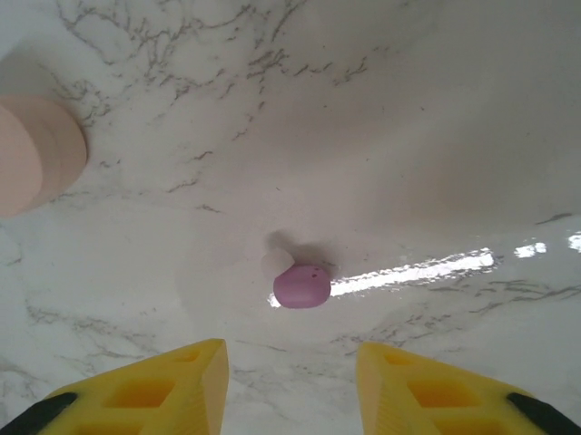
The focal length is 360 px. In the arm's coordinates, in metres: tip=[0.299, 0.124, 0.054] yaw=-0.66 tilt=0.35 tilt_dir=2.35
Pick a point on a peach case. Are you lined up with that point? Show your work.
Peach case: pixel (32, 163)
Where the gripper would land: (329, 281)
Gap right in the picture ≈ -0.107 m
Gap up in the picture ≈ 0.038 m
Picture right, in the arm's axes = (cos(yaw), sin(yaw)) = (cos(-0.66), sin(-0.66)) = (0.790, -0.613)
Picture up, in the arm's axes = (-sin(yaw), cos(yaw)) = (0.613, 0.790)
Move = gap right * picture right + gap up * picture up = -0.107 * (0.790, -0.613) + 0.038 * (0.613, 0.790) = (-0.061, 0.096) m
Target = tip + move = (0.299, 0.124) + (-0.061, 0.096) = (0.238, 0.220) m
Length of the move = sqrt((-0.061)^2 + 0.096^2) = 0.114 m
Lined up (within 0.02 m)? 0.114 >= 0.02, so no
